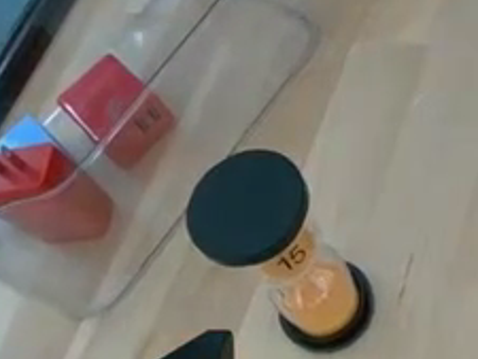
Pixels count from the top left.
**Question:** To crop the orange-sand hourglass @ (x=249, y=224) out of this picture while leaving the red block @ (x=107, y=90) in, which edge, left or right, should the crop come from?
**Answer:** right

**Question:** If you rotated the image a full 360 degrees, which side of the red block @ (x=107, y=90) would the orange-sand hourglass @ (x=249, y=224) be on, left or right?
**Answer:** right

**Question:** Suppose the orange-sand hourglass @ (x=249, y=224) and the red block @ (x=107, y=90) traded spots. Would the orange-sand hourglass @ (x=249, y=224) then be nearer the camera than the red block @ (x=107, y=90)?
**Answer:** no

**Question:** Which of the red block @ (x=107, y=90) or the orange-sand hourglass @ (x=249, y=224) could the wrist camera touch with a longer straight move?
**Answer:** the red block

